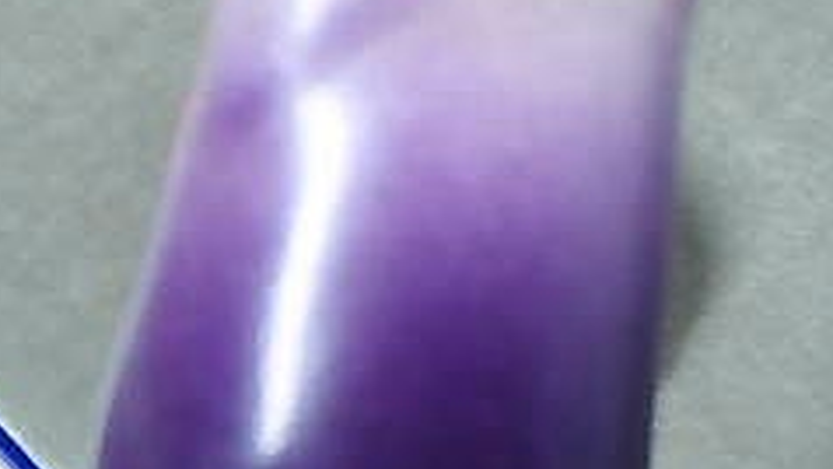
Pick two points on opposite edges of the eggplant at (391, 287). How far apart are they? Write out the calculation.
Physical size ≈ 3.4 cm
Opposite edges: (150, 273), (660, 303)
Size in the image = √((660 − 150)² + (303 − 273)²) = 511 px
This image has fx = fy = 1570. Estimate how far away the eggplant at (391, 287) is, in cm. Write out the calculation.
Depth = focal length × physical size ÷ size in the image = 1570 × 3.4 ÷ 511 = 10.4 cm
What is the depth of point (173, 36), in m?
0.388
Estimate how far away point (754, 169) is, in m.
0.370
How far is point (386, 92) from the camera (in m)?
0.097
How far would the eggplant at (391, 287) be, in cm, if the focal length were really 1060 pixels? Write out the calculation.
Depth = focal length × physical size ÷ size in the image = 1060 × 3.4 ÷ 511 = 7.1 cm
